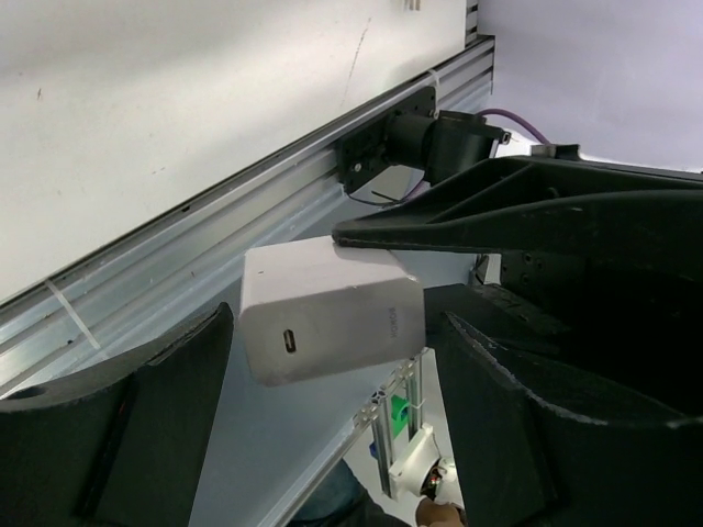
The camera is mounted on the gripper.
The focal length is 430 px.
ok so the block @ (330, 318) and point (495, 123), which one is further away from the camera in this shot
=> point (495, 123)
ok so point (534, 184) and point (526, 507), which one is further away from the camera in this shot
=> point (534, 184)
ok so point (257, 206) and point (636, 414), which one is further away from the camera in this shot
=> point (257, 206)
ok so point (115, 154) and point (173, 427), which one is further away from the camera in this shot
=> point (115, 154)
If I drew a straight line from the block @ (330, 318) to point (495, 123), how long would it be? Use metres. Roughly is fine.
=> 0.73
How far apart are point (257, 206) and point (636, 414) in real space, point to point? Use metres. Roughly is fine.
=> 0.40
